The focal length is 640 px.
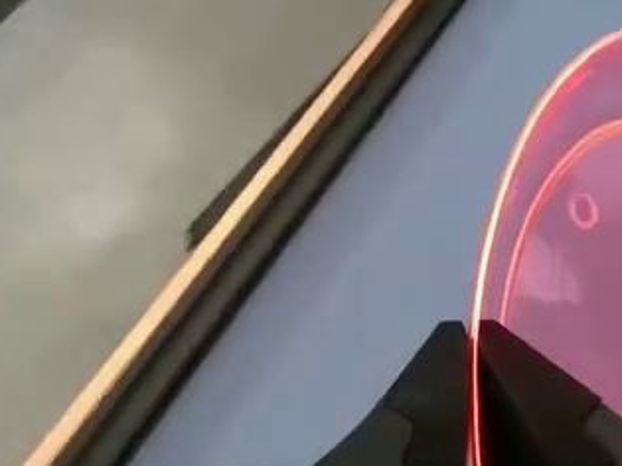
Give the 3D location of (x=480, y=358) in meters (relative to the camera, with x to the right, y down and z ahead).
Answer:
(0.024, 0.018, 0.087)

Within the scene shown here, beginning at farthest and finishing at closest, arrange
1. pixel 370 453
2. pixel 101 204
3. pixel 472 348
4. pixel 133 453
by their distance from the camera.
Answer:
pixel 101 204 → pixel 133 453 → pixel 472 348 → pixel 370 453

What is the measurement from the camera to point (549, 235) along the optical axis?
12.4 cm

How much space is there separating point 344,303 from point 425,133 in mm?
94

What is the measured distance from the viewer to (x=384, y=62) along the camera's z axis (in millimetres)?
317

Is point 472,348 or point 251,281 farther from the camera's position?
point 251,281

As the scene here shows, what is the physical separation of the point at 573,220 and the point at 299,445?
0.551 ft

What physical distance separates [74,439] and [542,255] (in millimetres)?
204

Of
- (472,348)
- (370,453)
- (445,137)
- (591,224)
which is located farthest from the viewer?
(445,137)

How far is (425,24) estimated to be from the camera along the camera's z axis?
32.4cm

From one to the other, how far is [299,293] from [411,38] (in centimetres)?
14.2

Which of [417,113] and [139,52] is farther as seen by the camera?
[139,52]

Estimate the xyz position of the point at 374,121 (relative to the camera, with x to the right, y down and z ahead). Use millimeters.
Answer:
(32, -54, 311)

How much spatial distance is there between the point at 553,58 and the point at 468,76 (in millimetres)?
47

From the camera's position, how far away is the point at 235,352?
27.6 cm

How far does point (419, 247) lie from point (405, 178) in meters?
0.036

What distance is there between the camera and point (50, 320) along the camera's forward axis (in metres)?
0.869

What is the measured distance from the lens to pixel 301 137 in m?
0.298

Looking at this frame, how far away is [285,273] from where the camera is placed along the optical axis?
288mm

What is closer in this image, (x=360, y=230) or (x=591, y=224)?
(x=591, y=224)

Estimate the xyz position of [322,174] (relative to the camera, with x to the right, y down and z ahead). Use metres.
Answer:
(0.006, -0.026, 0.293)

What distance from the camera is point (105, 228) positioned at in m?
0.912

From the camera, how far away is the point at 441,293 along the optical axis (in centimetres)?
27.4
